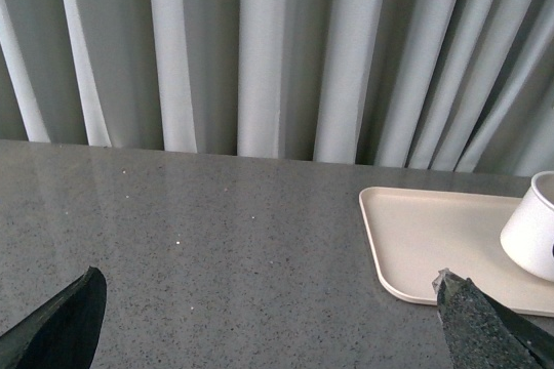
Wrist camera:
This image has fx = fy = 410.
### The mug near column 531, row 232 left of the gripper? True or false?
false

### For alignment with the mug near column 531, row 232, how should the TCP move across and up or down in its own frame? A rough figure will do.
The gripper should go 0.31 metres to the right and 0.17 metres down.

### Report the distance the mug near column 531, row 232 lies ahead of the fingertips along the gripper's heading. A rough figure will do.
Still 0.27 metres.

